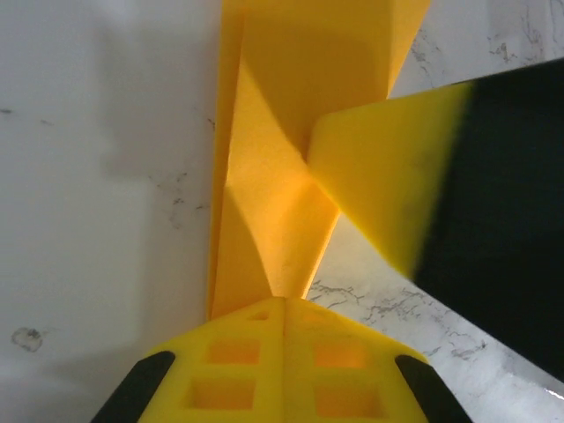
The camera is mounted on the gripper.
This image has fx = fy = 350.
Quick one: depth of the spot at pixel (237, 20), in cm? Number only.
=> 7.7
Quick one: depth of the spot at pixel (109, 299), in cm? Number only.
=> 7.1
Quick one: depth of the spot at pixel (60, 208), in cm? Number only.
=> 6.4
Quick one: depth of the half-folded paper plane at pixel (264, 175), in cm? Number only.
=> 8.5
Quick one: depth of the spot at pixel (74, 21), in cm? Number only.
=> 6.2
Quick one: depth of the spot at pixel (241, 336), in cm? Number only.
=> 7.0
